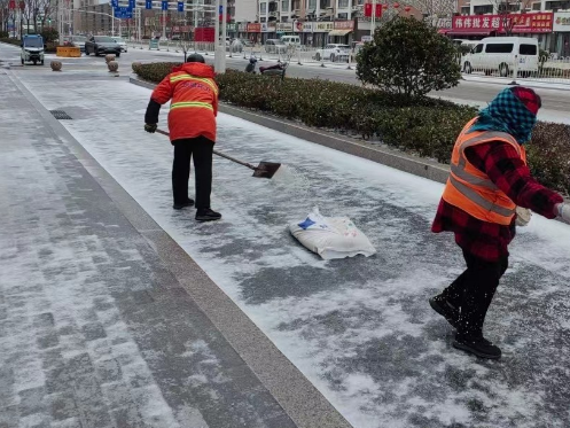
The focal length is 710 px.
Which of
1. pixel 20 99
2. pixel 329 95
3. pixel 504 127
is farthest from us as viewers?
pixel 20 99

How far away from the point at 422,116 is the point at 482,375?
5.90 m

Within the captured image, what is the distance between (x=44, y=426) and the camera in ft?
9.84

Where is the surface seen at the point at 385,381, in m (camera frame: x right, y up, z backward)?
(0.49, -0.81, -3.44)

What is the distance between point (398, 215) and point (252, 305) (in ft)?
8.51

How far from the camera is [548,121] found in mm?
13136

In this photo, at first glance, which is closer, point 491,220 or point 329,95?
point 491,220

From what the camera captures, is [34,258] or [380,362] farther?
[34,258]

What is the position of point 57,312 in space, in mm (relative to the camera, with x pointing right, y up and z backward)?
(-1317, -573, -4202)

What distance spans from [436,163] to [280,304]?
13.7 ft

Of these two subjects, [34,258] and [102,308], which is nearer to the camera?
[102,308]

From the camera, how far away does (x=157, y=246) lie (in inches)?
219

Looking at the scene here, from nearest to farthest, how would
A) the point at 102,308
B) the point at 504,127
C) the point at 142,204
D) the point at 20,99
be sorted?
the point at 504,127 → the point at 102,308 → the point at 142,204 → the point at 20,99

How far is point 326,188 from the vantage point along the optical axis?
762 centimetres

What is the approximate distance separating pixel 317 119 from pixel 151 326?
7.43 m

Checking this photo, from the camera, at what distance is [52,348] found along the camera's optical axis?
12.2ft

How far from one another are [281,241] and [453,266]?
4.64 feet

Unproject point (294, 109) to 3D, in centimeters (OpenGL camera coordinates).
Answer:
(16, 174, -1179)

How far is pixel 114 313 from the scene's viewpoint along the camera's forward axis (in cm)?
420

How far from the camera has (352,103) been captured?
10.7 metres

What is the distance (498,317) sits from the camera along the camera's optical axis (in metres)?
4.24

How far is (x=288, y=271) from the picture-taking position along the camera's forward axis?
5.05m

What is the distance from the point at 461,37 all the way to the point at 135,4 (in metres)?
38.7
